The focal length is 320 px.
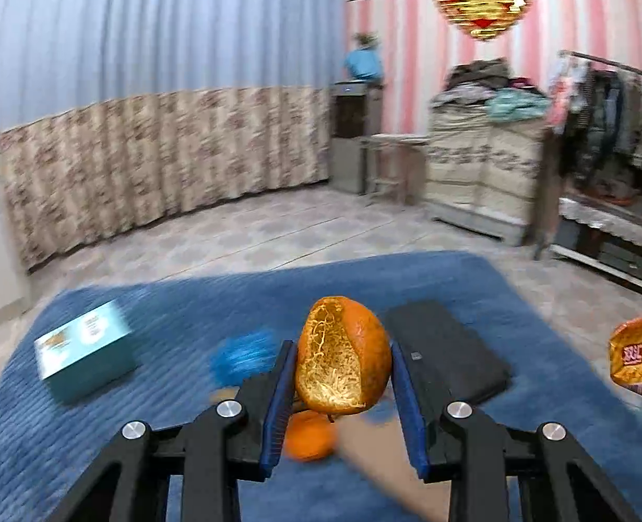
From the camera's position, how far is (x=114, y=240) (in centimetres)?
193.8

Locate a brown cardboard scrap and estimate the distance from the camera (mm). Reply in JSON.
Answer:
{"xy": [395, 470], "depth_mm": 196}

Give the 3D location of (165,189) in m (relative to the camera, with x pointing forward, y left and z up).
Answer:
(2.136, 1.142, 0.523)

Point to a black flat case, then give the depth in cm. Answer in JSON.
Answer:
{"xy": [448, 350], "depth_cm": 29.4}

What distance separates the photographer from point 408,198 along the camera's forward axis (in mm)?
2609

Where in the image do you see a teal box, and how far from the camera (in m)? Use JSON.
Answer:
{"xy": [87, 350], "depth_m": 0.243}

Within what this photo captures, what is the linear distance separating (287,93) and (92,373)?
8.964 ft

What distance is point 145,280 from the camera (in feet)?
4.794

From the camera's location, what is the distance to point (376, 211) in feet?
7.872

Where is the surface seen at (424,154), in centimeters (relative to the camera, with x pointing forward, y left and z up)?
(237.0, -80.9, 85.2)

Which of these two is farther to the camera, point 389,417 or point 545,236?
point 545,236

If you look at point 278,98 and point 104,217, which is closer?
point 104,217

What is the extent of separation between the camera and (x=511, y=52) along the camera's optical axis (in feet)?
5.571

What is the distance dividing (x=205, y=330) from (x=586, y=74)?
213.3cm

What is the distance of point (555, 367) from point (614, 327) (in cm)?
134.8

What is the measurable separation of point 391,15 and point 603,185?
88.77 inches

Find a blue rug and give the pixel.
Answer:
[108,433]

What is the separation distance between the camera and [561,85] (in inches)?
48.46

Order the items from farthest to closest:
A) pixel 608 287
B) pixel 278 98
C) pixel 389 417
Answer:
pixel 278 98 → pixel 608 287 → pixel 389 417

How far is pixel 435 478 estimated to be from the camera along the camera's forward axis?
0.058 m

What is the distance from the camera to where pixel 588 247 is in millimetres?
1481
